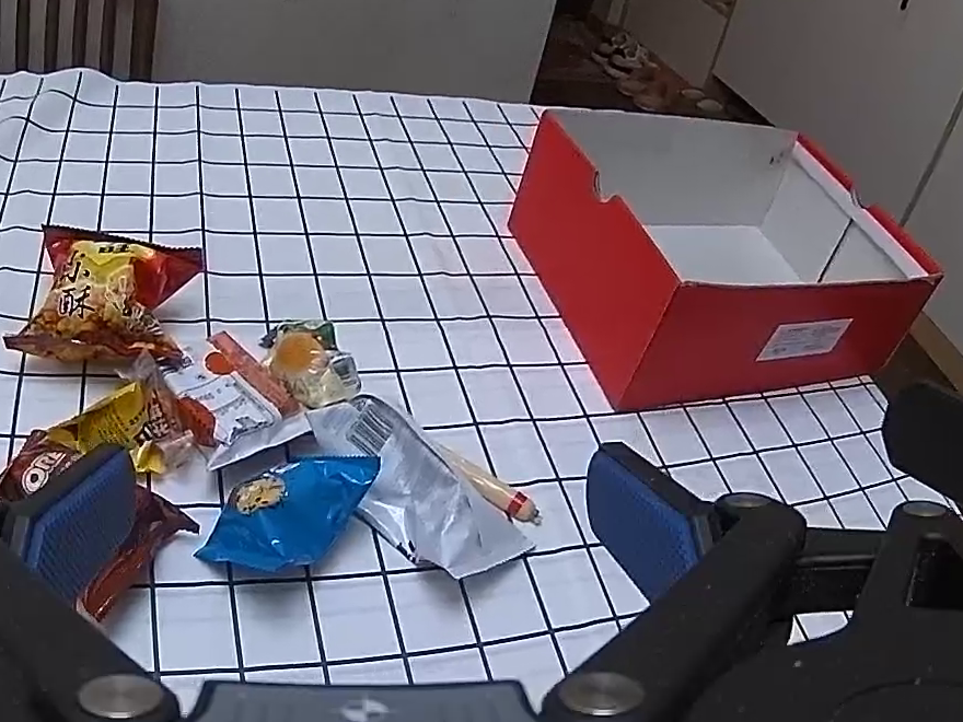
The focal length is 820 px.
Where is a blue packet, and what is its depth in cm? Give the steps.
Position in the image: (290, 504)
Endpoints: (242, 480), (339, 538)
Apparent size = √((339 - 242)² + (538 - 480)²) = 113 px
Physical size ≈ 5.4 cm
Distance = focal length × physical size / apparent size = 820 × 5.4 / 113 = 39.2 cm
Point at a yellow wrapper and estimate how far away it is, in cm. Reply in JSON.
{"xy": [115, 422], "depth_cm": 40.5}
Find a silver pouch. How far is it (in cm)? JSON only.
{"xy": [438, 493], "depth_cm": 40.1}
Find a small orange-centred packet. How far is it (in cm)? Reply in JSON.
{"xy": [306, 362], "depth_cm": 46.1}
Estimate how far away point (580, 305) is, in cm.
55.2
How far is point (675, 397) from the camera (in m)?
0.52
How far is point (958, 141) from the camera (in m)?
1.74
